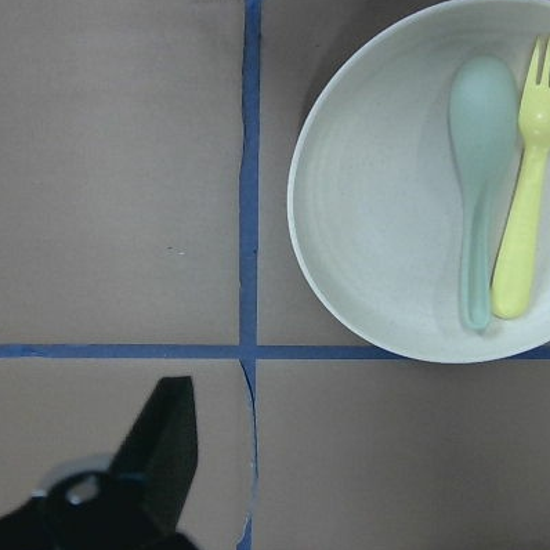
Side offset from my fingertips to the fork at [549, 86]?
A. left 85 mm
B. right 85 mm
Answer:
B.
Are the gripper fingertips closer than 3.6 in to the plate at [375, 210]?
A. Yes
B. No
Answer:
B.
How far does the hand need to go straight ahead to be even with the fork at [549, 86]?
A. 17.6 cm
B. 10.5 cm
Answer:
A.
